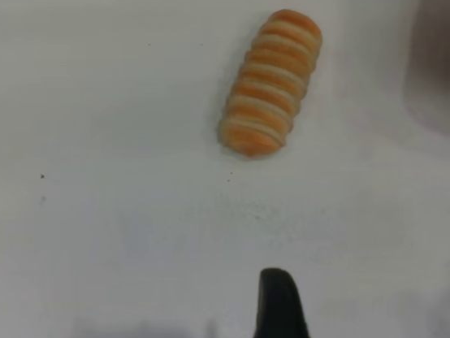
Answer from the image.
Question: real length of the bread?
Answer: Approx. 148 millimetres

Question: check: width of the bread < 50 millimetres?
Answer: No

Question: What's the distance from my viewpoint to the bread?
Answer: Approx. 447 millimetres

